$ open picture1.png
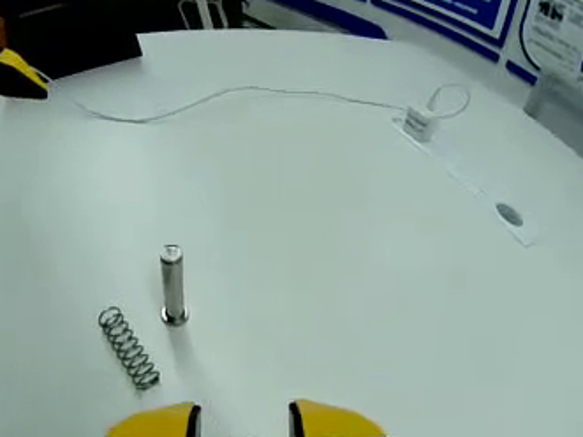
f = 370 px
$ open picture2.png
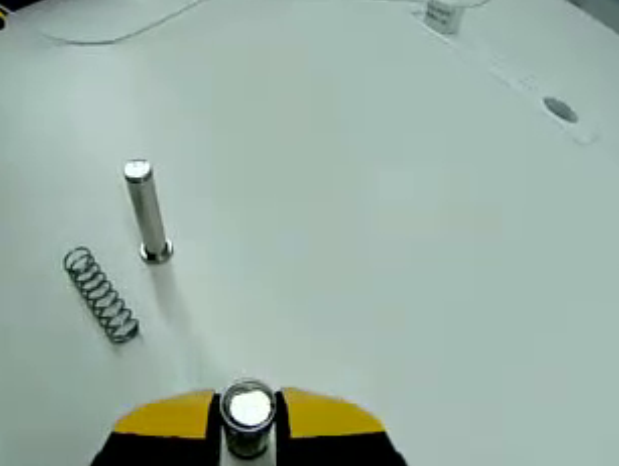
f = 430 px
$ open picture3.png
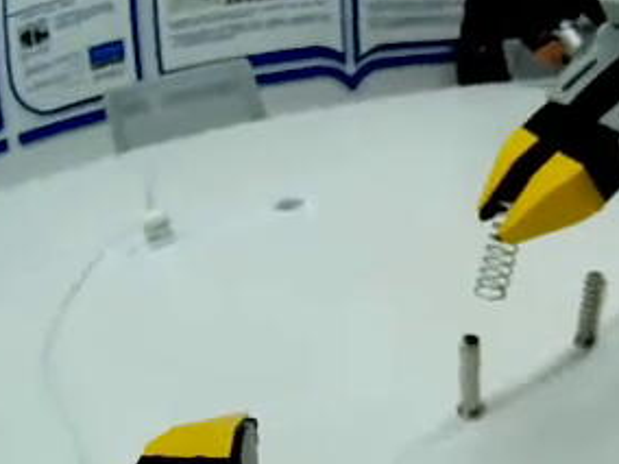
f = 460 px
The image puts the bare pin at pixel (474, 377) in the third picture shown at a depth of nine inches.
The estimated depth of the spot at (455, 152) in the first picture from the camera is nineteen inches.
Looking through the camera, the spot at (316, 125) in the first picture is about eighteen inches away.
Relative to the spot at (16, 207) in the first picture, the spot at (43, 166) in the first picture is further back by two inches.
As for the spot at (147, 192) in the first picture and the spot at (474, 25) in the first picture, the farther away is the spot at (474, 25) in the first picture.
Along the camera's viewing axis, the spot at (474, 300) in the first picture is eleven inches out.
